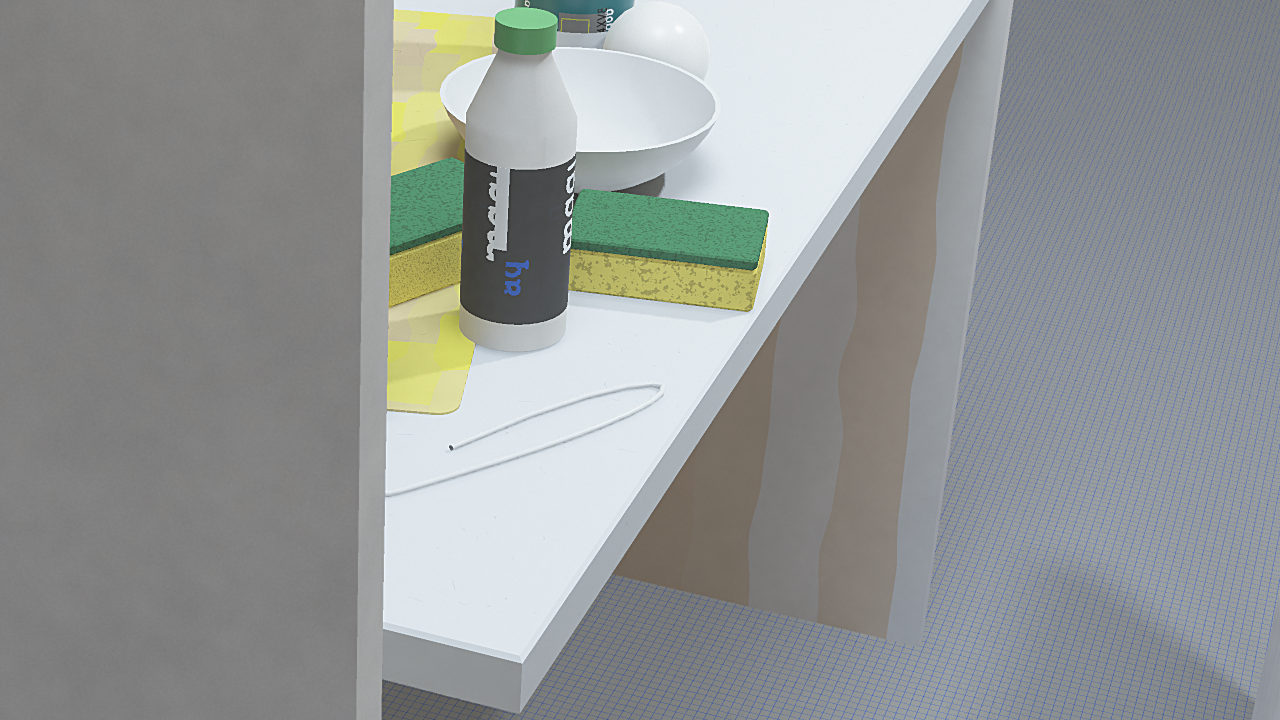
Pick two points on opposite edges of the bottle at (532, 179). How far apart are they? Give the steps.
Real span ≈ 5.3 cm
Edge pixels: (464, 176), (573, 182)
Span in pixels = √((573 - 464)² + (182 - 176)²) = 109 px
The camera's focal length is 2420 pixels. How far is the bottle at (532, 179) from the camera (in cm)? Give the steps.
Depth = focal length × real span / span in pixels = 2420 × 5.3 / 109 = 117.7 cm
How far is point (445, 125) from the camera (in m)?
1.46
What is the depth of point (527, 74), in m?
1.15
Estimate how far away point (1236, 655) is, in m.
2.15
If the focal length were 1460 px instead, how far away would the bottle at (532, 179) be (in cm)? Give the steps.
Depth = focal length × real span / span in pixels = 1460 × 5.3 / 109 = 71.0 cm
